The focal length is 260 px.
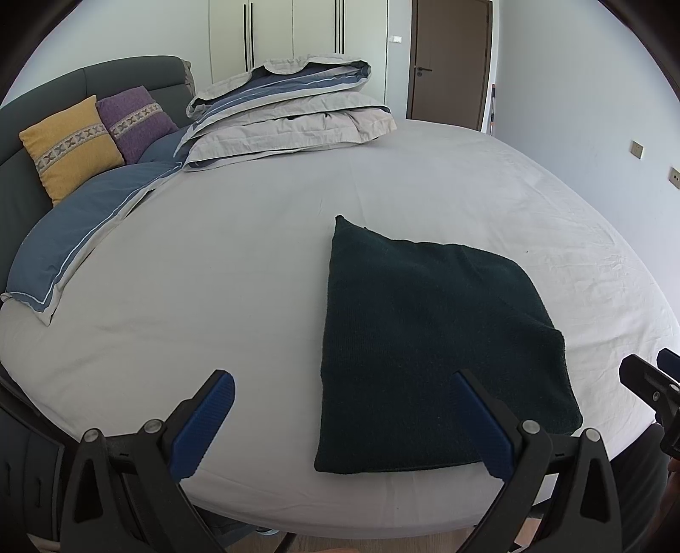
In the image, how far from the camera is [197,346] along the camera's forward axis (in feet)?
0.825

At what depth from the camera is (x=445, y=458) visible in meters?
0.147

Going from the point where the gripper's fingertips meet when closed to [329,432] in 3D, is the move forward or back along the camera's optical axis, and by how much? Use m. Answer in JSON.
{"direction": "forward", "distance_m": 0.037}

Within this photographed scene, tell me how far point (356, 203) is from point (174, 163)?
28.53 inches

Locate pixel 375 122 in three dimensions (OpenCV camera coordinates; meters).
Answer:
(0.112, -0.539, 0.687)

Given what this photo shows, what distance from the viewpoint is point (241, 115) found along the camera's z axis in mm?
667

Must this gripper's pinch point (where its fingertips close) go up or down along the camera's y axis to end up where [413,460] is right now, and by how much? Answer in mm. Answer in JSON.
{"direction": "down", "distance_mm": 78}

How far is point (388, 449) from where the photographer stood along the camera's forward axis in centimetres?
15.5

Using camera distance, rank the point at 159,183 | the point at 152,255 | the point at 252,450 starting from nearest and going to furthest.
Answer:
the point at 252,450
the point at 152,255
the point at 159,183

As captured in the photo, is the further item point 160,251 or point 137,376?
point 160,251

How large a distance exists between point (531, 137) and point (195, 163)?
260.5cm

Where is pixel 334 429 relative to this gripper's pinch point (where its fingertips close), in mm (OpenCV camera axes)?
(-4, 60, 38)

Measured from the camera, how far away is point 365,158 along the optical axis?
2.160ft

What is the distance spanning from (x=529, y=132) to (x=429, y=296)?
2629 millimetres

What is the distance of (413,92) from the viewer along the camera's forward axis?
2.144 meters

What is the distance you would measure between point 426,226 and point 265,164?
1.650 ft

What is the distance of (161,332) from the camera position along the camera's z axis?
0.862ft

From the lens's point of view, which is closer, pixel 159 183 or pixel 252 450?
pixel 252 450

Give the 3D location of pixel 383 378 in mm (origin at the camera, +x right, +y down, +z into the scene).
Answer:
(33, 63, 189)

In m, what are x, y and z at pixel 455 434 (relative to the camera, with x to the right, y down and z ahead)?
(0.084, 0.101, 0.158)

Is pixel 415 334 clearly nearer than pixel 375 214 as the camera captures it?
Yes

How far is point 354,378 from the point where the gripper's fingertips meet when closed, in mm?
67

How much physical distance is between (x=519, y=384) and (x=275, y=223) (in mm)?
408

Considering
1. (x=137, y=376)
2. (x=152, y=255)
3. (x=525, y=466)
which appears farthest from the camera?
(x=152, y=255)

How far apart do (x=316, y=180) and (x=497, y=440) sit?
580mm

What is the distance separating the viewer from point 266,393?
21.7cm

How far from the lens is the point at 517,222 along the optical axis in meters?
0.445
